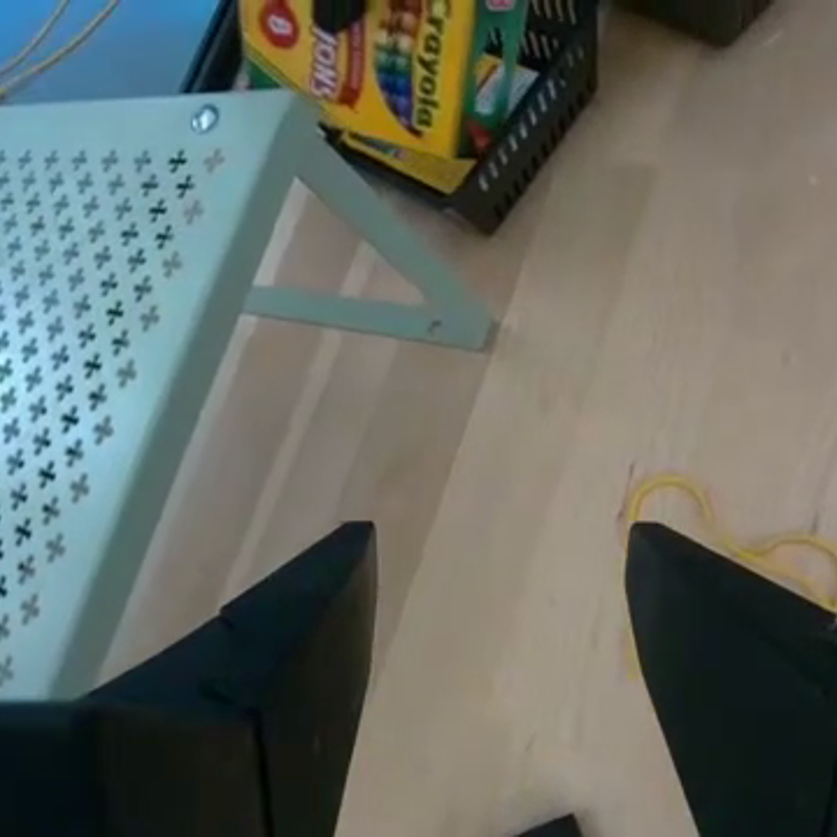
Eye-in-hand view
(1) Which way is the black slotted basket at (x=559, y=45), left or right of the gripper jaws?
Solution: right
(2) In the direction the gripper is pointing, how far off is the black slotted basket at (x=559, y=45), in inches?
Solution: 10.7
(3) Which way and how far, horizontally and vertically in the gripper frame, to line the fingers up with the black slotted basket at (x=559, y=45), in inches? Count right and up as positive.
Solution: (1.8, 4.0)
